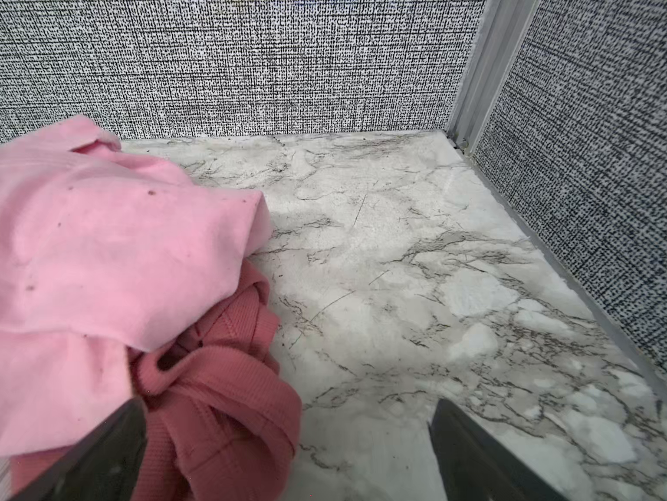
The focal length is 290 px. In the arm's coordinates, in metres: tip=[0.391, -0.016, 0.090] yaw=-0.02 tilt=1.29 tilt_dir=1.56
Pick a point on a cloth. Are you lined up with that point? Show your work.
Cloth: at (205, 389)
Where the gripper would land if it went straight down: (290, 478)
Offset right in the image ≈ -0.036 m
Offset up in the image ≈ 0.019 m
Image right, in the arm's axes = (cos(yaw), sin(yaw)) = (cos(-0.02), sin(-0.02)) = (1.000, -0.020)
Image up, in the arm's axes = (-sin(yaw), cos(yaw)) = (0.020, 1.000)
Move = offset right × image right + offset up × image up = -0.036 × (1.000, -0.020) + 0.019 × (0.020, 1.000) = (-0.036, 0.020) m
New position = tip + move = (0.391, -0.016) + (-0.036, 0.020) = (0.355, 0.004) m
Distance to move = √((-0.036)² + 0.020²) = 0.041 m
Lined up (within 0.02 m)? 0.041 ≥ 0.02, so no
